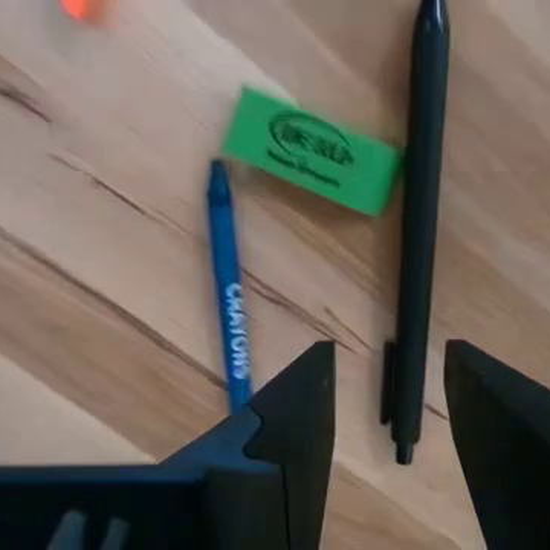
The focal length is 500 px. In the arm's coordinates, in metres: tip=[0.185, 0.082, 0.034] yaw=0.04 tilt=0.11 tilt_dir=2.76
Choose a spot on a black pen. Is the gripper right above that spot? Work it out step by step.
Black pen: at (417, 213)
Going straight down, the gripper lands at: (397, 291)
Gap right in the picture ~ 0.005 m
Gap up in the picture ~ 0.025 m
Picture right, in the arm's axes = (cos(yaw), sin(yaw)) = (cos(0.04), sin(0.04)) = (0.999, 0.040)
Picture up, in the arm's axes = (-sin(yaw), cos(yaw)) = (-0.040, 0.999)
Move = gap right * picture right + gap up * picture up = 0.005 * (0.999, 0.040) + 0.025 * (-0.040, 0.999) = (0.004, 0.025) m
Target = tip + move = (0.185, 0.082) + (0.004, 0.025) = (0.189, 0.107) m
Length of the move = sqrt(0.004**2 + 0.025**2) = 0.025 m
Lined up (within 0.02 m)? 0.025 >= 0.02, so no
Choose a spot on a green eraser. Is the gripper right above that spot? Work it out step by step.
Green eraser: at (310, 150)
Going straight down, the gripper lands at: (397, 291)
Gap right in the picture ~ -0.026 m
Gap up in the picture ~ 0.042 m
Picture right, in the arm's axes = (cos(yaw), sin(yaw)) = (cos(0.04), sin(0.04)) = (0.999, 0.040)
Picture up, in the arm's axes = (-sin(yaw), cos(yaw)) = (-0.040, 0.999)
Move = gap right * picture right + gap up * picture up = -0.026 * (0.999, 0.040) + 0.042 * (-0.040, 0.999) = (-0.028, 0.041) m
Target = tip + move = (0.185, 0.082) + (-0.028, 0.041) = (0.157, 0.123) m
Length of the move = sqrt((-0.028)**2 + 0.041**2) = 0.050 m
Lined up (within 0.02 m)? 0.050 >= 0.02, so no
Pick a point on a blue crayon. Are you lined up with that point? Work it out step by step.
Blue crayon: at (229, 298)
Going straight down, the gripper lands at: (397, 291)
Gap right in the picture ~ -0.052 m
Gap up in the picture ~ -0.004 m
Picture right, in the arm's axes = (cos(yaw), sin(yaw)) = (cos(0.04), sin(0.04)) = (0.999, 0.040)
Picture up, in the arm's axes = (-sin(yaw), cos(yaw)) = (-0.040, 0.999)
Move = gap right * picture right + gap up * picture up = -0.052 * (0.999, 0.040) + (-0.004) * (-0.040, 0.999) = (-0.052, -0.006) m
Target = tip + move = (0.185, 0.082) + (-0.052, -0.006) = (0.133, 0.076) m
Length of the move = sqrt((-0.052)**2 + (-0.006)**2) = 0.052 m
Lined up (within 0.02 m)? 0.052 >= 0.02, so no
